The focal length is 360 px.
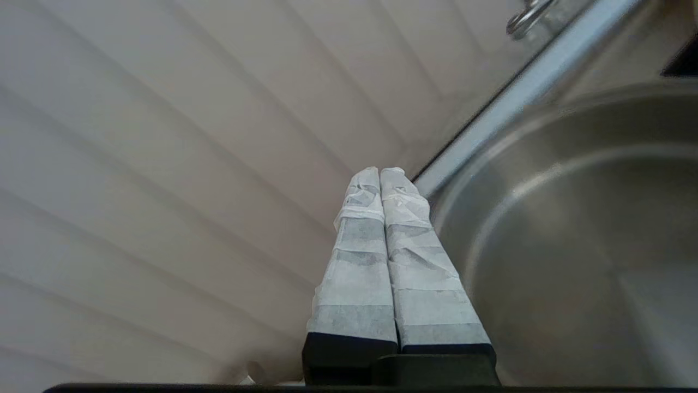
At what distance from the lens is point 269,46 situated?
13.51 inches

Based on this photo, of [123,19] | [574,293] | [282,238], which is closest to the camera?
[123,19]

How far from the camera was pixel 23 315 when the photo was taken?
357mm

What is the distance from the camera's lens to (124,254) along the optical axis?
1.219 ft

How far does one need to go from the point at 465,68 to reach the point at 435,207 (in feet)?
0.600

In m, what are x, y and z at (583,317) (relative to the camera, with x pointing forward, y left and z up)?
(0.339, -0.226, -0.112)

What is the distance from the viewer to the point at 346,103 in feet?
1.306

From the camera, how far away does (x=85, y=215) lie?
34.2 centimetres

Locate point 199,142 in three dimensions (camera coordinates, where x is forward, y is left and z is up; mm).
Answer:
(355, 150, 59)

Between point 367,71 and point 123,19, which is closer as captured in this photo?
point 123,19

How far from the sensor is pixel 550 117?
36.6cm

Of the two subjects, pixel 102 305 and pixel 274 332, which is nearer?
pixel 102 305

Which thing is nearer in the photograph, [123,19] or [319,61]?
[123,19]

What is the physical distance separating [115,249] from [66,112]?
0.464 ft

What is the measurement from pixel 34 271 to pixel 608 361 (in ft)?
1.795

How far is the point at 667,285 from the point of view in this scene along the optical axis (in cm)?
30.8

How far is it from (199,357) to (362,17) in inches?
17.91

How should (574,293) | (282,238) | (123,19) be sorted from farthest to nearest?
(282,238), (574,293), (123,19)

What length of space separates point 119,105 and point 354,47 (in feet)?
0.765

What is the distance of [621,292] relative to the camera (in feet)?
1.073

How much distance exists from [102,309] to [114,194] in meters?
0.138

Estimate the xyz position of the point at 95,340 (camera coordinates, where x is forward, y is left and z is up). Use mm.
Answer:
(396, 286, -157)

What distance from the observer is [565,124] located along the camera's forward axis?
36.4 centimetres
